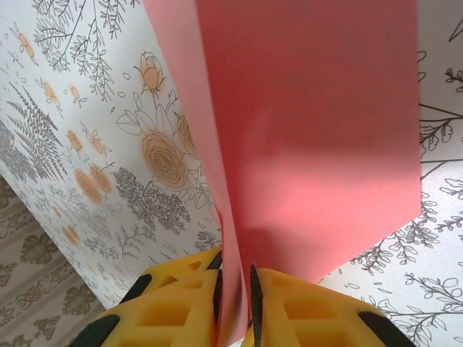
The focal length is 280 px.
pre-approach gripper alignment for the pink paper at column 298, row 90: Right by 0.9 inches; up by 2.2 inches
fingers to the pink paper at column 298, row 90 forward along the gripper's pointing direction: 1.3 inches
